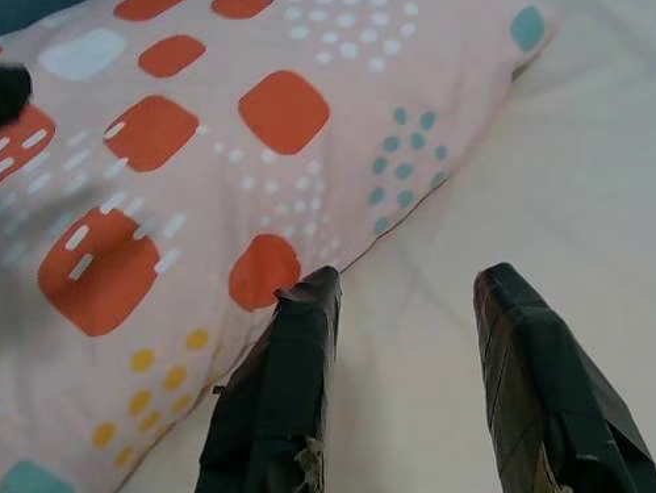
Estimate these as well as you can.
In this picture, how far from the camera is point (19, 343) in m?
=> 0.301
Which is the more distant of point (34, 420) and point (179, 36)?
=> point (179, 36)
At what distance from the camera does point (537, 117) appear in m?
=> 0.456
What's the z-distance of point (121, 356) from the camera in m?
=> 0.315
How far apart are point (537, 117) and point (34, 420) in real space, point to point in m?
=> 0.430
